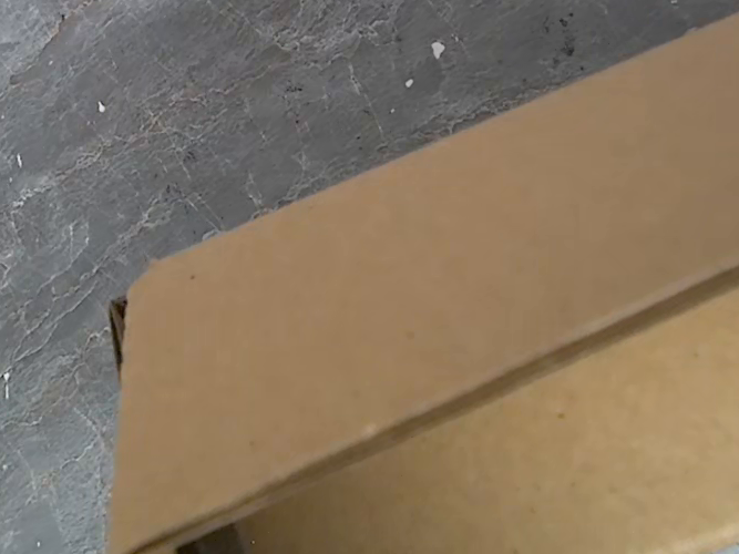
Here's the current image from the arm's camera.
Looking through the camera, the spot at x=447, y=11 is about 273 millimeters away.
The distance from the spot at x=447, y=11 to the spot at x=676, y=6 is 73 millimeters.
The estimated depth of the spot at x=45, y=473 from the camera is 250 millimeters.
